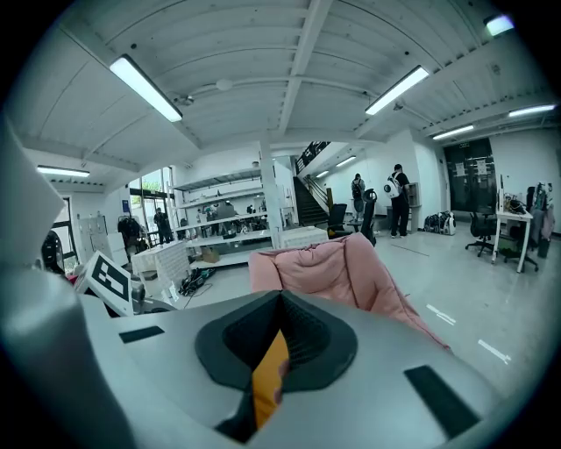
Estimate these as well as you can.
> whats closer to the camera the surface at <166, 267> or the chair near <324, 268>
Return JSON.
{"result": "chair near <324, 268>"}
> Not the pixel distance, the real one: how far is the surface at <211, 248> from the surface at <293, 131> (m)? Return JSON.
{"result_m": 3.10}
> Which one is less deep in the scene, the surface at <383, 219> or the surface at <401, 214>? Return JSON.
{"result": "surface at <401, 214>"}
